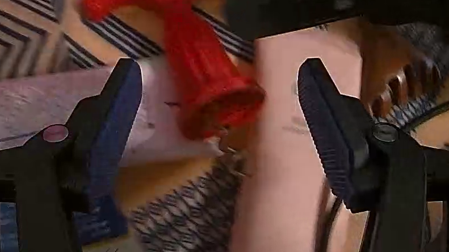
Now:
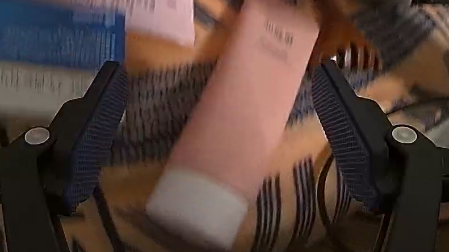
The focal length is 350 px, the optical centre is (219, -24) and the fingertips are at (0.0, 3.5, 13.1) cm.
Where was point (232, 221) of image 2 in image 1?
out of view
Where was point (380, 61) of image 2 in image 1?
[440, 77]
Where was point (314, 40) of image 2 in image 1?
[359, 75]
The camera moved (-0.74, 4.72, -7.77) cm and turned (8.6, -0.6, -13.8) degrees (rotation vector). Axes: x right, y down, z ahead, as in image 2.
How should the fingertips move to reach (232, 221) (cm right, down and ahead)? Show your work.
In image 1: out of view, so can't triangulate
Estimated depth ≈ 12.1 cm
Right of the camera ≈ 0.5 cm
Down from the camera ≈ 10.4 cm
Offset = (right, down, depth) − fingertips = (0.5, 10.4, 12.1) − (0.0, 3.5, 13.1) = (0.5, 6.9, -1.0) cm
Between the fingers? no
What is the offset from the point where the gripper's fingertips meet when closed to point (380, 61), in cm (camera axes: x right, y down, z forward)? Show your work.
In image 1: (440, 77)
Lens distortion: too large to triangulate
Estimated depth ≈ 23.9 cm
Right of the camera ≈ 12.1 cm
Down from the camera ≈ 6.4 cm
Offset = (right, down, depth) − fingertips = (12.1, 6.4, 23.9) − (0.0, 3.5, 13.1) = (12.1, 2.9, 10.8) cm
Between the fingers? no
